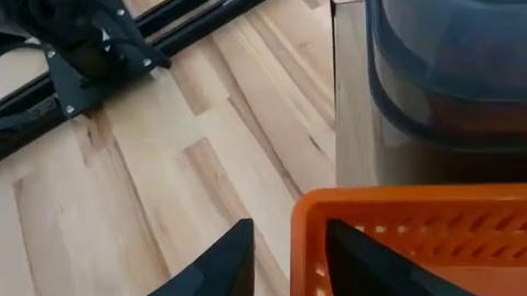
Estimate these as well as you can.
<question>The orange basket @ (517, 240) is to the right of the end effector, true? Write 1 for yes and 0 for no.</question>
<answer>1</answer>
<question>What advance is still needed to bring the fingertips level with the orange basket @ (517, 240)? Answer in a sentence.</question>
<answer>The axial distance from the jaws to the orange basket @ (517, 240) is 0.014 metres.</answer>
